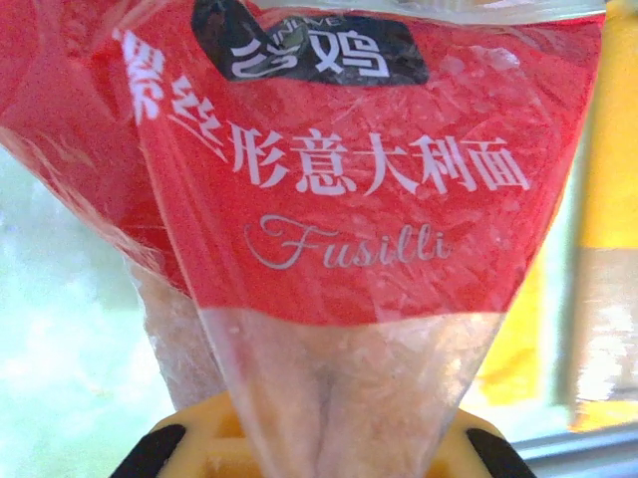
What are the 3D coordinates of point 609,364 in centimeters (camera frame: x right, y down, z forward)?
(19.5, 8.5, 26.0)

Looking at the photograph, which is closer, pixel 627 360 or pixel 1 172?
pixel 1 172

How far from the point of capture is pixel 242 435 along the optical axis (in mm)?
68

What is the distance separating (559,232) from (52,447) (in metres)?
0.340

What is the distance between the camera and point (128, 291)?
0.214 metres

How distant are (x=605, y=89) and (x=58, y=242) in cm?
33.1

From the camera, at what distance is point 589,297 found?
10.08 inches

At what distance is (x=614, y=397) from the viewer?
26.2 cm

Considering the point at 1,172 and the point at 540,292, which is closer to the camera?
the point at 1,172

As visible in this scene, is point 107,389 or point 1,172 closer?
point 1,172

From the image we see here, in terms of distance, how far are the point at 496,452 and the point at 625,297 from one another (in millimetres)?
266

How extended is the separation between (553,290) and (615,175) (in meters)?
0.083

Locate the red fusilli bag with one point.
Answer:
[350,199]

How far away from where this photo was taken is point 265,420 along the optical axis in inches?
2.68

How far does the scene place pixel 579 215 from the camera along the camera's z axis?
0.261 m

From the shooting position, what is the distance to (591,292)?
255 millimetres

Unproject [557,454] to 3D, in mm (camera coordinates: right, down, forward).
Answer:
(182, 165, 296)

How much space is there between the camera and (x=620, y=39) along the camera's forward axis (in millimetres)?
234
